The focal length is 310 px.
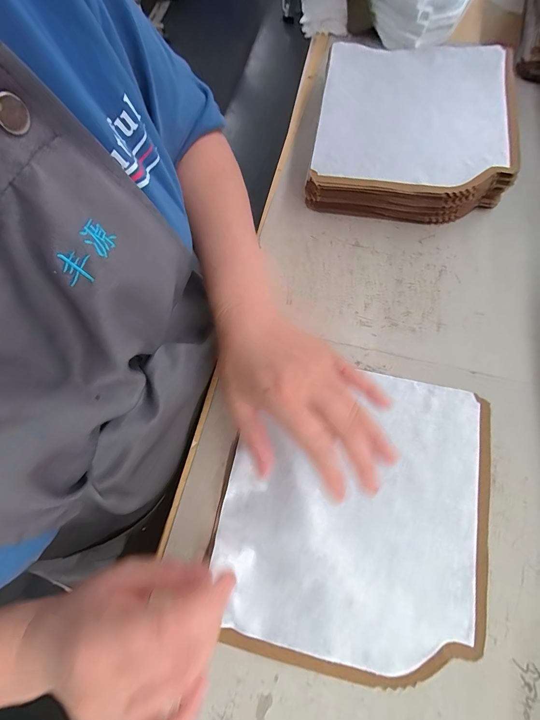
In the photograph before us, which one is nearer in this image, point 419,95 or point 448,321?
point 448,321

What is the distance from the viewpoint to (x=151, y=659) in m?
0.164

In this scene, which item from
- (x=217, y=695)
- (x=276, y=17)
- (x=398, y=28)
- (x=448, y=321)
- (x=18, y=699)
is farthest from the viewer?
(x=276, y=17)

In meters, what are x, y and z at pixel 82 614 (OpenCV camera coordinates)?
(-0.107, 0.146, 0.179)

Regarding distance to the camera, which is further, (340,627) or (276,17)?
(276,17)

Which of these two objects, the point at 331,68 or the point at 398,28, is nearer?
the point at 331,68

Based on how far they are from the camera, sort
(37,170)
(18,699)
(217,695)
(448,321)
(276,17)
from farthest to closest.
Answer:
(276,17) > (448,321) > (217,695) > (18,699) > (37,170)

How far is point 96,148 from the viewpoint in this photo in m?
0.171

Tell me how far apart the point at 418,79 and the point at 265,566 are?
560mm

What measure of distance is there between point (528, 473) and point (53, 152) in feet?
1.337

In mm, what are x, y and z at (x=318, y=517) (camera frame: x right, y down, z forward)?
(41, 132, 261)

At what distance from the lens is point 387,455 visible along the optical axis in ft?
0.708

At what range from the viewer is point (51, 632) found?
7.40 inches

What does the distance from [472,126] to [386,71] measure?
5.17 inches

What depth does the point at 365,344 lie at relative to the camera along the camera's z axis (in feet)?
1.033

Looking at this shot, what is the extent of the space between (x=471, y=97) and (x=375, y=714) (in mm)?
618

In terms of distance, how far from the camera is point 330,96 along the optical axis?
36.3cm

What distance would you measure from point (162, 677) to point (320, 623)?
0.123 meters

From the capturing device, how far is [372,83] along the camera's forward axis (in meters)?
0.383

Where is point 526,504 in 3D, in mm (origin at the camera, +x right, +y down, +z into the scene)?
(218, 122, 265)

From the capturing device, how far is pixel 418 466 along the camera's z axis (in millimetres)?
277

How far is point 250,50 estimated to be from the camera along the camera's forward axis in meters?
1.784

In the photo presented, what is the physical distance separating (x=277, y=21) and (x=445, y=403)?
2.214 metres
